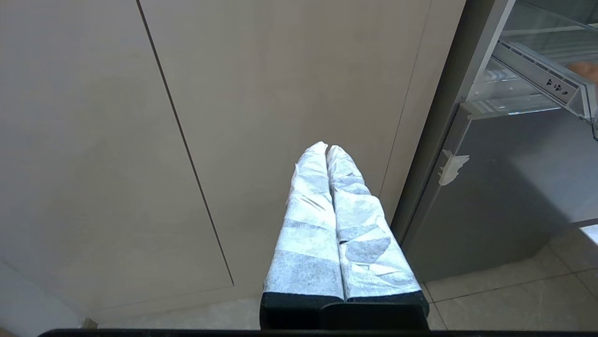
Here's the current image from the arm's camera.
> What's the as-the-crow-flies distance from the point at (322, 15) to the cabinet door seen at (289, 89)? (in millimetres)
The distance is about 153 mm.
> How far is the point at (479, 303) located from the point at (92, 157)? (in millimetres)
My estimate is 1381 mm.
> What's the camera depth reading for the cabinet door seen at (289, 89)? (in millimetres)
Depth: 629 mm.
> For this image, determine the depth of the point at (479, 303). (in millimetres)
I'd estimate 1182 mm.
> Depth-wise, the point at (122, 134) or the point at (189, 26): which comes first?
It's the point at (189, 26).
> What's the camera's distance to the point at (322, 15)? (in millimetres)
It's roughly 541 mm from the lens.
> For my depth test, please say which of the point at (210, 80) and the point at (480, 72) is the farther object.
The point at (480, 72) is further away.
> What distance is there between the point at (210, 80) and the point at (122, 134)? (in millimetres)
223 mm or so.
